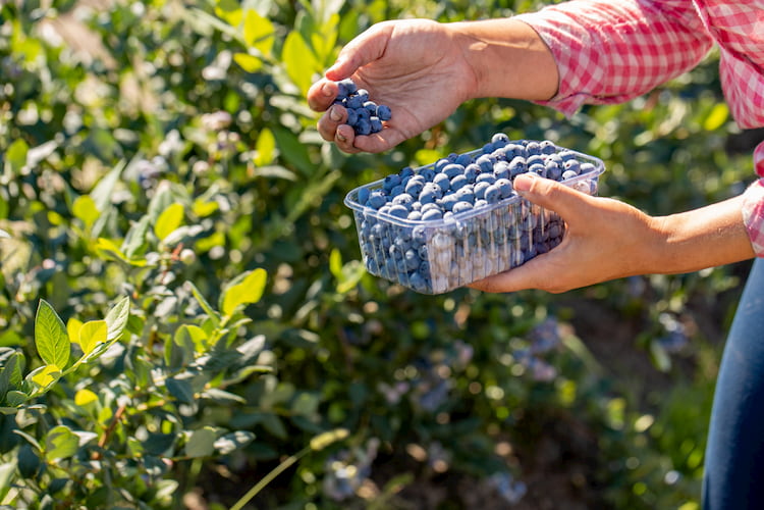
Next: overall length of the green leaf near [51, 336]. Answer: I'd guess 1.8 inches.
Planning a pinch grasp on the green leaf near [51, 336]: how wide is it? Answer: The green leaf near [51, 336]: about 0.8 inches.
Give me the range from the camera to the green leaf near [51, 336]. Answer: Looks like 30.9 inches.
